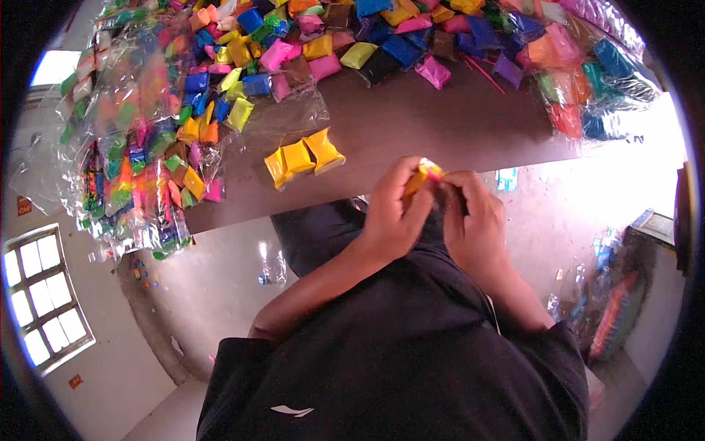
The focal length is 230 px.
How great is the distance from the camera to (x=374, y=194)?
0.262 metres

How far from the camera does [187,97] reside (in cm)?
33.5

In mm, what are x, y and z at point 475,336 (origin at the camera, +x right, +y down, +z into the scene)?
(174, 160, 243)

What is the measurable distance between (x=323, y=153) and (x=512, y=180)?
965mm

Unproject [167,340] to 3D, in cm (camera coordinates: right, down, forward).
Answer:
(-213.9, 143.9, 173.8)

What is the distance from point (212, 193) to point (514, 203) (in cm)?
117.2

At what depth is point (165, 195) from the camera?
0.418 m

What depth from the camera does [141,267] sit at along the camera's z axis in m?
1.722

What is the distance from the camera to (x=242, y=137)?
383 millimetres

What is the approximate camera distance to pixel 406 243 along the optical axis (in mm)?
258

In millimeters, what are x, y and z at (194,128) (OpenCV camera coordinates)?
(-334, -199, 380)

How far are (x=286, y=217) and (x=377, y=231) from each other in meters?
0.340

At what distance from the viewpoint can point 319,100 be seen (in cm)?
31.8

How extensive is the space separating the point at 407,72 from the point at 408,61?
1.9 cm

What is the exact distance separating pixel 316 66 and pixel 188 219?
466mm

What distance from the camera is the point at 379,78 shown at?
12.46 inches

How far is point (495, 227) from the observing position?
0.666 ft

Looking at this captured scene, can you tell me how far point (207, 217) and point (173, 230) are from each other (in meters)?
0.115

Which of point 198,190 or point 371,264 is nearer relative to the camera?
point 371,264
